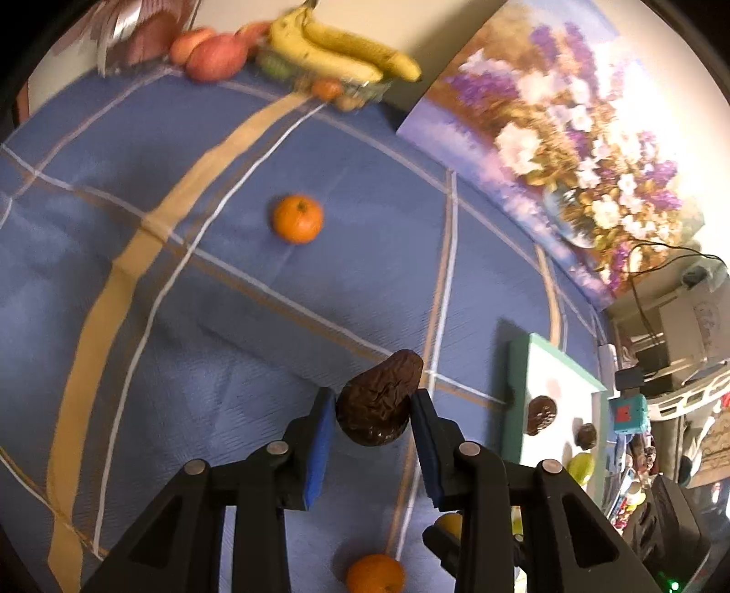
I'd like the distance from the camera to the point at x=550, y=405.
Approximately 23.4 cm.
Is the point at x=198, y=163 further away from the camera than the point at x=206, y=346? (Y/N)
Y
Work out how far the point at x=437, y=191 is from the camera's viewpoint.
The point at x=437, y=191 sits about 30.0 cm away.
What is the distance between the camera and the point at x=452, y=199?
About 31.0 cm.
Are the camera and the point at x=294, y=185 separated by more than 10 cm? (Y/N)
Y
